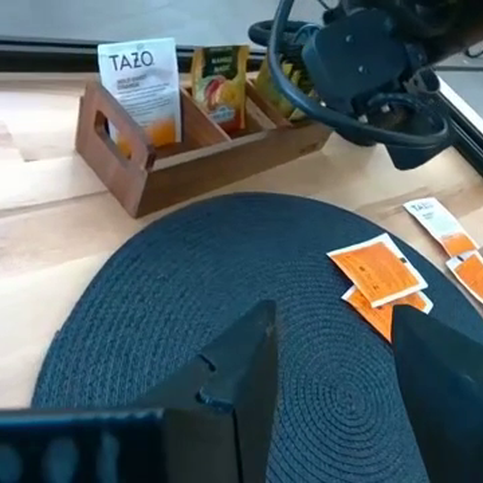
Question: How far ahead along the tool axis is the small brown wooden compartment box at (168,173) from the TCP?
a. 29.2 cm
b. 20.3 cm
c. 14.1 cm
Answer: b

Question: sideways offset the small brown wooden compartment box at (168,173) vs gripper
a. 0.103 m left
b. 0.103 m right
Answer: a

